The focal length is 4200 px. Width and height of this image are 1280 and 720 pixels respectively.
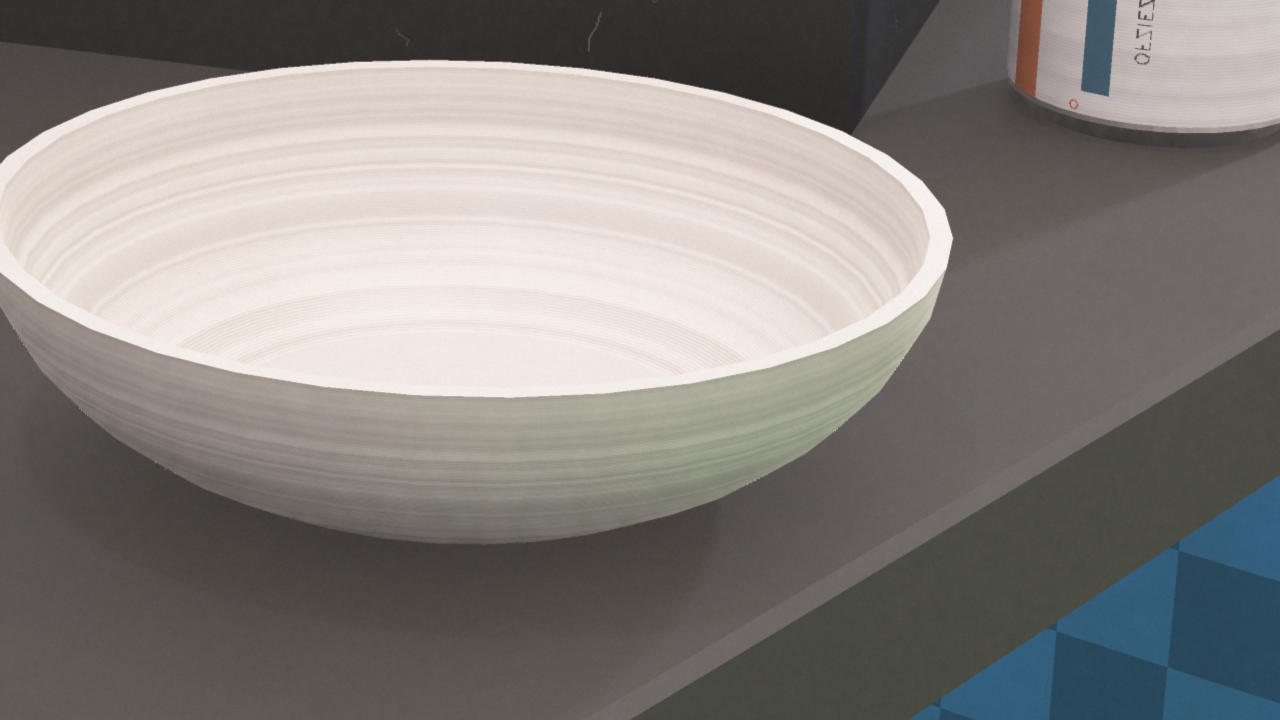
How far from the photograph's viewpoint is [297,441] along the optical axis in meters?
0.51

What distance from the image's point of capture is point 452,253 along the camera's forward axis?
2.026 feet

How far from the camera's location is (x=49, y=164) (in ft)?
1.91

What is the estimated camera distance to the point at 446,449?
50.9 cm

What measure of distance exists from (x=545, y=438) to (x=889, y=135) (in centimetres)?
21.5

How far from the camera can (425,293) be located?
613 mm

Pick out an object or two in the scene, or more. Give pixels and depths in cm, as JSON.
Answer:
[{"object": "bowl", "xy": [464, 288], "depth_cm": 61.4}]

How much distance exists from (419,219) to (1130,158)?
5.66 inches

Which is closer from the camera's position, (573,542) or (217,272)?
(573,542)

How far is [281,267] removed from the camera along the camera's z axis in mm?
609

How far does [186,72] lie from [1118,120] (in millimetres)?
161

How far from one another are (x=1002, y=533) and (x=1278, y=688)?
0.96m

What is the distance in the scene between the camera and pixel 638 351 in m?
0.60

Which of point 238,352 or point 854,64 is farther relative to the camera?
point 854,64

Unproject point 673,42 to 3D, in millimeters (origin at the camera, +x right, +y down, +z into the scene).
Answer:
(6, -53, 708)

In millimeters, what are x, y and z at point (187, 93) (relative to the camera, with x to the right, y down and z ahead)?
(-65, -38, 607)

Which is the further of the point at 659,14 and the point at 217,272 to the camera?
the point at 659,14

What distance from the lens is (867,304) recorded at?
1.904 ft
